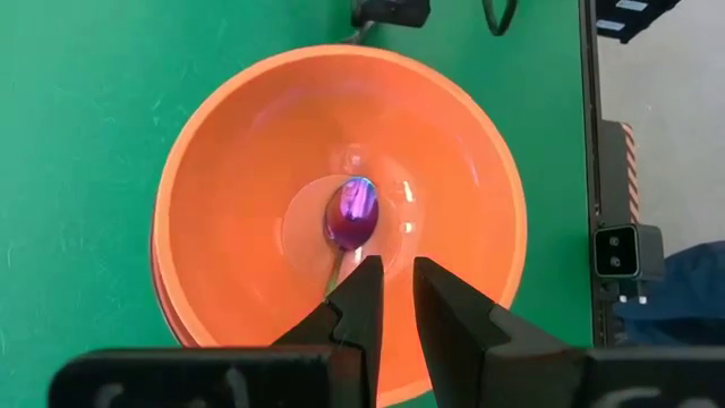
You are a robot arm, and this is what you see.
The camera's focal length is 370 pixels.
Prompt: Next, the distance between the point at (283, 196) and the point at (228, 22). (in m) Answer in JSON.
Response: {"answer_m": 0.204}

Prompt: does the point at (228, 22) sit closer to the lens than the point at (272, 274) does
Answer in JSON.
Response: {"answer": false}

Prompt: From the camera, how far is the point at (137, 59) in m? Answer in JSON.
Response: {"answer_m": 0.362}

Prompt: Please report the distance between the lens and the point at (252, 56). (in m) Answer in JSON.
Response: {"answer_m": 0.370}

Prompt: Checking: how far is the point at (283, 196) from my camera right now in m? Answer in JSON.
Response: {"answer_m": 0.319}

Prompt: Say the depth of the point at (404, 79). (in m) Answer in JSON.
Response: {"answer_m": 0.272}

